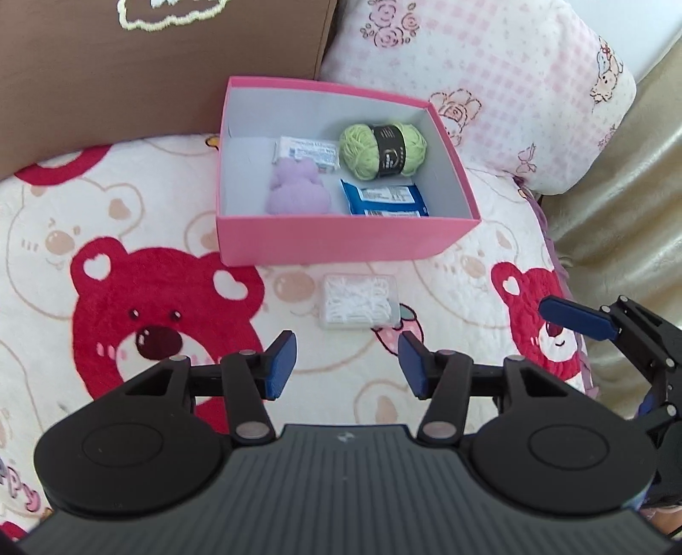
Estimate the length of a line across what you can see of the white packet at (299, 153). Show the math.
Real size ≈ 8.4 cm
Opposite edges: (276, 151), (338, 157)
Size in the image = √((338 - 276)² + (157 - 151)²) = 62 px
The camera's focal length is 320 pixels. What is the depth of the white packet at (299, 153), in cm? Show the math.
Distance from the camera = focal length × real size / size in the image = 320 × 8.4 / 62 = 43.4 cm
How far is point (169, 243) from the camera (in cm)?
33.0
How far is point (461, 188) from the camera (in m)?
0.37
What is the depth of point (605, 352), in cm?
56.2
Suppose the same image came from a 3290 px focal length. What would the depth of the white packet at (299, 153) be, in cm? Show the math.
Distance from the camera = focal length × real size / size in the image = 3290 × 8.4 / 62 = 445.7 cm
